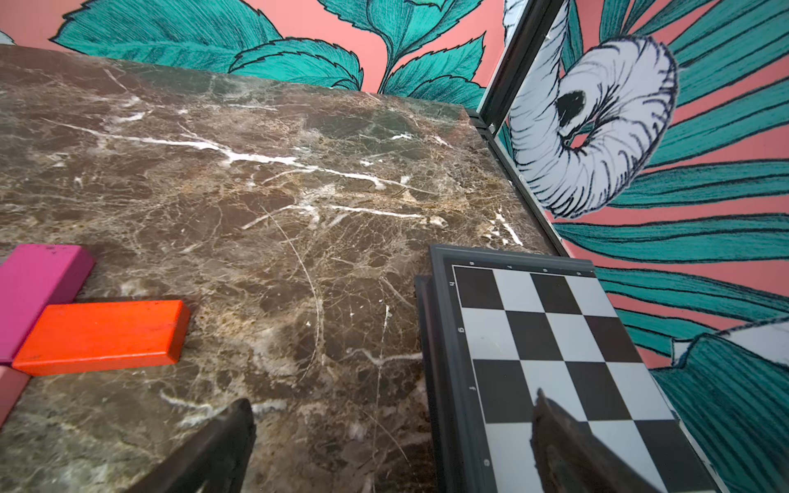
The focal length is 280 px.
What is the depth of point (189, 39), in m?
0.327
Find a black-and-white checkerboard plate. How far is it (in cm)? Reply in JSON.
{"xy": [524, 329], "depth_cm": 16.4}
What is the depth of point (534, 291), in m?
0.183
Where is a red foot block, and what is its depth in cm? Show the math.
Position in the image: (130, 334)
Endpoints: (99, 303), (103, 370)
Size in pixels = √((103 - 99)² + (370 - 303)²) = 67 px
Real size ≈ 3.2 cm
Depth = focal length × real size / size in pixels = 280 × 3.2 / 67 = 13.4 cm
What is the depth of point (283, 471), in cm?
13.2
